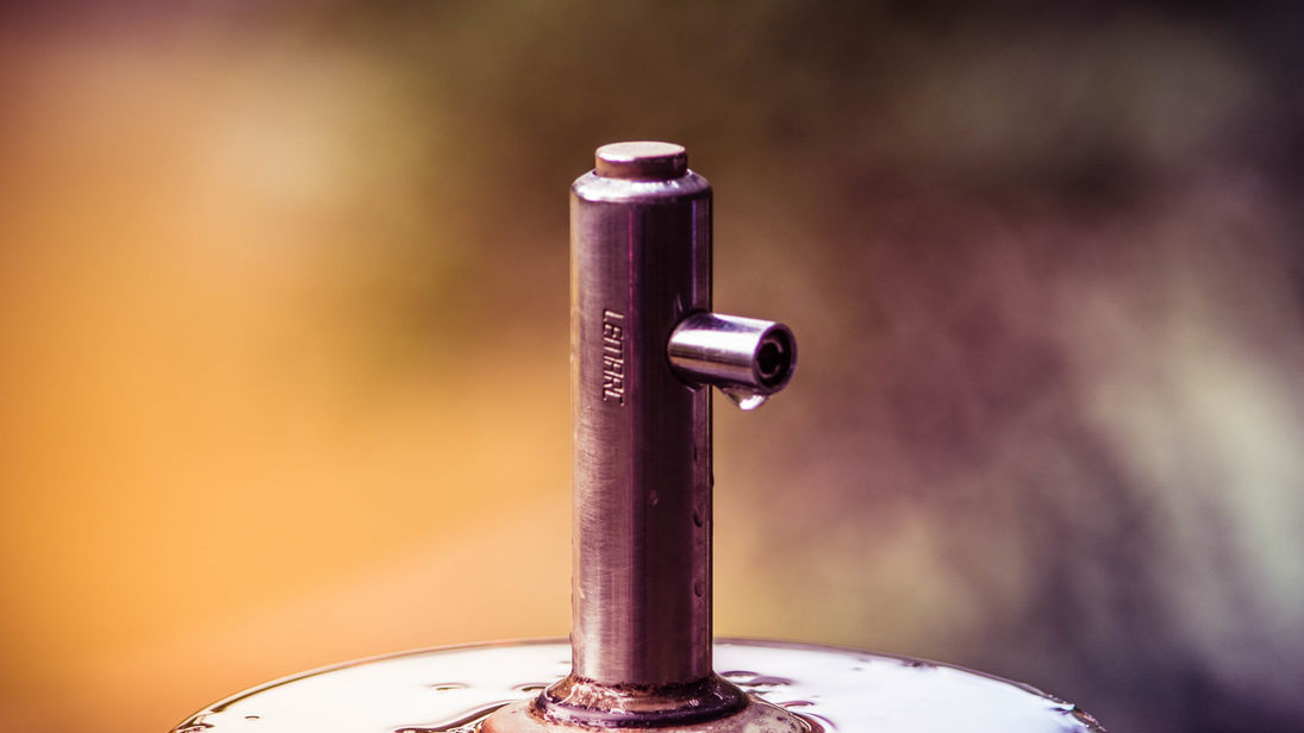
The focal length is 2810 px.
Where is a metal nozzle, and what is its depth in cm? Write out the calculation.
Position in the image: (735, 355)
Edges: (668, 342), (793, 367)
Size in pixels = √((793 - 668)² + (367 - 342)²) = 127 px
Actual size ≈ 2.6 cm
Depth = focal length · actual size / size in pixels = 2810 · 2.6 / 127 = 57.5 cm
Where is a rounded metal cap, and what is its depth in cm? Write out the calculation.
Position in the image: (641, 160)
Edges: (593, 160), (686, 161)
Size in pixels = √((686 - 593)² + (161 - 160)²) = 93 px
Actual size ≈ 1.9 cm
Depth = focal length · actual size / size in pixels = 2810 · 1.9 / 93 = 57.4 cm
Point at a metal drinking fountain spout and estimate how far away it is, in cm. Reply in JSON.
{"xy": [647, 475], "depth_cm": 58.7}
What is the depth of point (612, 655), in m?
0.59
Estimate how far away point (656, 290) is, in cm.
58.3
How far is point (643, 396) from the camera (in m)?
0.58
